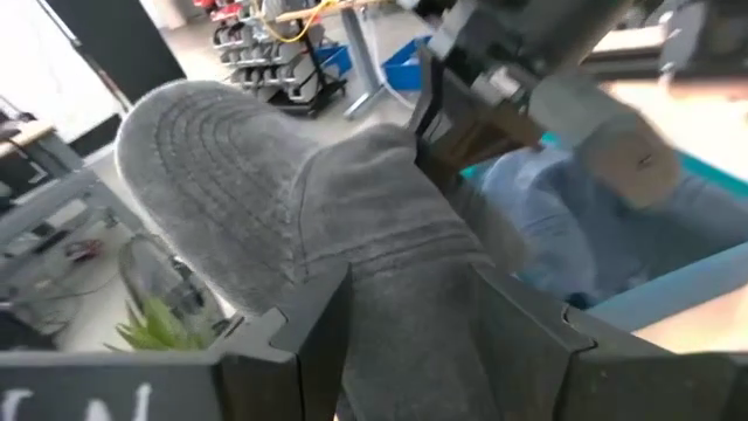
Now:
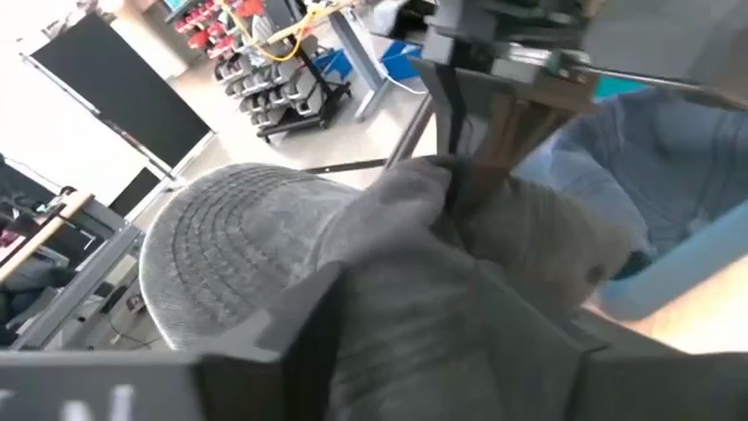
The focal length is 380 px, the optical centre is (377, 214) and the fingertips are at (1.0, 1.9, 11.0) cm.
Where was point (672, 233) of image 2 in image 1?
[614, 284]
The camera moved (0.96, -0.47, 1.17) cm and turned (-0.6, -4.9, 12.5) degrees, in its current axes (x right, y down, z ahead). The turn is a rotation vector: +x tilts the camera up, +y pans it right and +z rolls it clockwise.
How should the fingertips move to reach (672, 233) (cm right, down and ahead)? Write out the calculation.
In image 1: (614, 284)
Lens distortion: small
Without the rotation = (614, 284) rotated by (0.6, 4.9, -12.5) degrees = (671, 224)
Shift in y = 224 - 233 = -9 px, too small to triangulate
Depth ~ 26.1 cm
Right of the camera ~ 20.6 cm
Down from the camera ~ 1.3 cm
From the fingertips = (right, down, depth) - fingertips = (20.6, 1.3, 26.1) - (1.0, 1.9, 11.0) = (19.6, -0.6, 15.1) cm
Between the fingers? no
